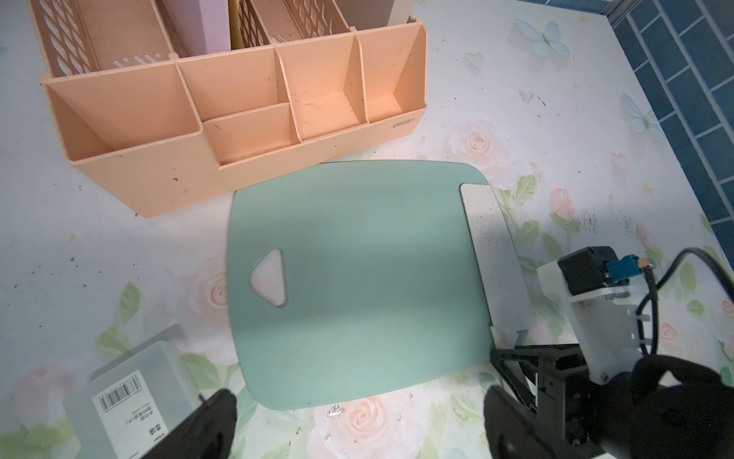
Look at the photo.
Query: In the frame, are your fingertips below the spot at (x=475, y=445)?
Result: no
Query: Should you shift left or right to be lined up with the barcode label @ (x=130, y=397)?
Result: left
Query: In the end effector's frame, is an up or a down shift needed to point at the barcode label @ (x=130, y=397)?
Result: down
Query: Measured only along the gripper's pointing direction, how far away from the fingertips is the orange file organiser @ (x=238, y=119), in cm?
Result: 19.1cm
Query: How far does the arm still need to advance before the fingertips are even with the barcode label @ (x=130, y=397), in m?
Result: 0.062m
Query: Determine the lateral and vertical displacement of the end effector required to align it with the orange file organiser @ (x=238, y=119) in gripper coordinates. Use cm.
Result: 11.2cm left and 7.2cm up
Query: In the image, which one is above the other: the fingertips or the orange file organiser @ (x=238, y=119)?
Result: the orange file organiser @ (x=238, y=119)
